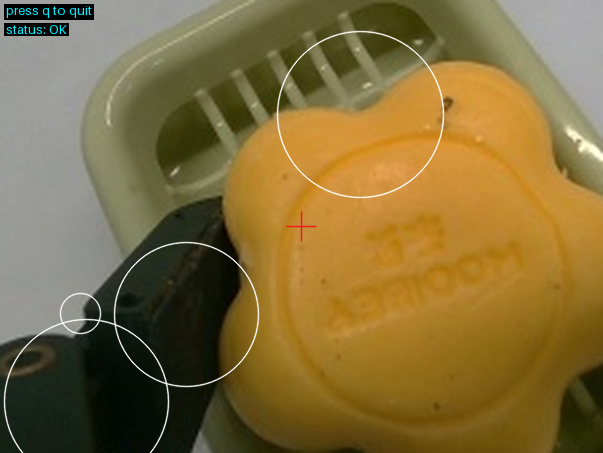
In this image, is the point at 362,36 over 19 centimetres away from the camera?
no
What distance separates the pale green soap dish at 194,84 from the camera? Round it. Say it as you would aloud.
twelve centimetres
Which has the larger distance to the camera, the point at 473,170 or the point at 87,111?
the point at 87,111
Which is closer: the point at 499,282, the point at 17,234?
the point at 499,282
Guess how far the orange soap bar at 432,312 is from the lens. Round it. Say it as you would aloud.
seven centimetres
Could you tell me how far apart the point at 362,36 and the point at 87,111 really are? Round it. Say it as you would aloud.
six centimetres
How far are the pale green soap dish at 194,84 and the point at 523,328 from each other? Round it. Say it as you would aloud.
nine centimetres
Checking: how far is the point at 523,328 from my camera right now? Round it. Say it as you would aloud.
six centimetres
